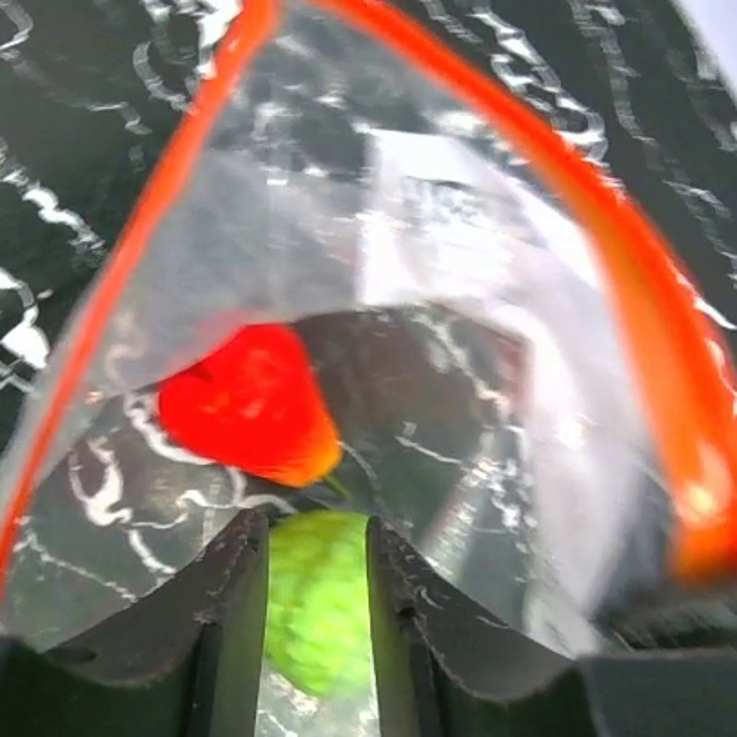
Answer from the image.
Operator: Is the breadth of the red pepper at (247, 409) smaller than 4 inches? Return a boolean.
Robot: true
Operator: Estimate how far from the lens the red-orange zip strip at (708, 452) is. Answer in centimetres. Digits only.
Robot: 9.2
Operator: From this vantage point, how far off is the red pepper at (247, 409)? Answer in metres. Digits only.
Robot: 0.273
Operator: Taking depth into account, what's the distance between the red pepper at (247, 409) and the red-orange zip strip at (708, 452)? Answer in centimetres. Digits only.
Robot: 19.9
